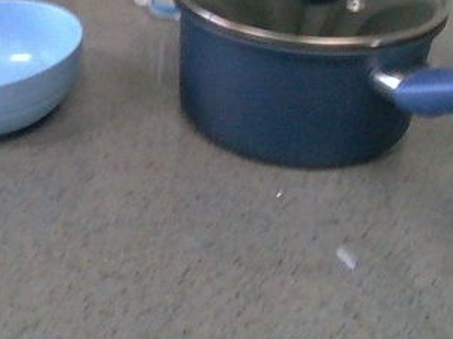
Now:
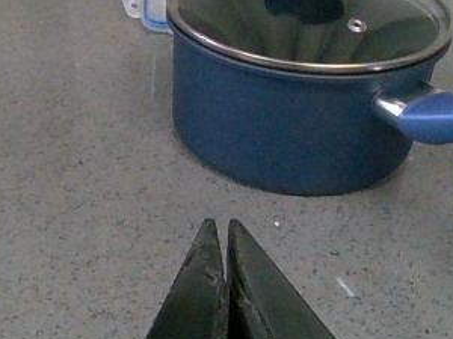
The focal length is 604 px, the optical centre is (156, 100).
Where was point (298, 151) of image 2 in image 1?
[299, 125]
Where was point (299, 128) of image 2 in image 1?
[300, 103]
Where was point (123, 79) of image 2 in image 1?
[131, 62]
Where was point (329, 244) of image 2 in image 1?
[329, 214]
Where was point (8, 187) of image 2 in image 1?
[21, 161]
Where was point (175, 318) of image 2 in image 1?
on the gripper
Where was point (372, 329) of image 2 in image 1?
[368, 290]
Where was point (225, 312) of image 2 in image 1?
on the gripper
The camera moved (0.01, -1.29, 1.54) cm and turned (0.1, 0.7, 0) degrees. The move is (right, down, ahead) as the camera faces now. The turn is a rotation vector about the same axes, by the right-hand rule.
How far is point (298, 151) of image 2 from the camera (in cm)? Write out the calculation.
In image 1: (299, 125)
Lens distortion: small
With the camera's turn undone = (299, 125) rotated by (-0.1, -0.7, 0) degrees = (291, 126)
Disparity in y = 126 - 151 = -25 px
Pixels from centre = 126 - 100 = 26 px
Depth = (focal length · move down - pixels from centre · move ahead) / disparity = (604 · (-1.29) - 26 · 1.54) / (-25) = (-779.16 - 40.04) / (-25) = -819.2 / (-25) = 32.8 cm
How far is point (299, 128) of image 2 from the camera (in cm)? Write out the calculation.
In image 1: (300, 103)
Lens distortion: small
With the camera's turn undone = (300, 103) rotated by (-0.1, -0.7, 0) degrees = (292, 104)
Disparity in y = 104 - 128 = -24 px
Pixels from centre = 104 - 100 = 4 px
Depth = (focal length · move down - pixels from centre · move ahead) / disparity = (604 · (-1.29) - 4 · 1.54) / (-24) = (-779.16 - 6.16) / (-24) = -785.32 / (-24) = 32.7 cm
